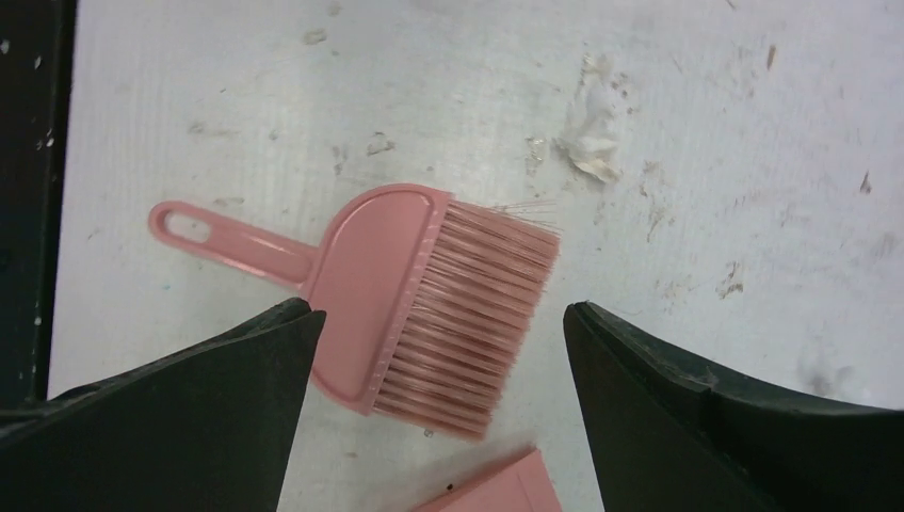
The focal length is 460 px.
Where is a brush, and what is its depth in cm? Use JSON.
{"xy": [426, 289], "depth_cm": 24.1}
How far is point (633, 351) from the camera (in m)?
0.10
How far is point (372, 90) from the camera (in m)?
0.23
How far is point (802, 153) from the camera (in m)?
0.25
